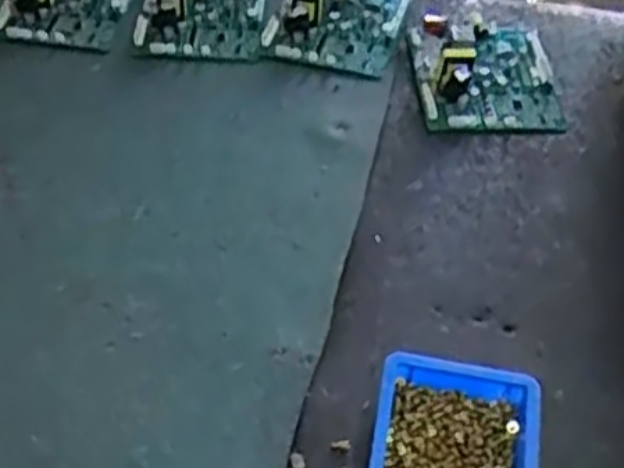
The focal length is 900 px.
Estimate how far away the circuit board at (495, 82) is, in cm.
84.4
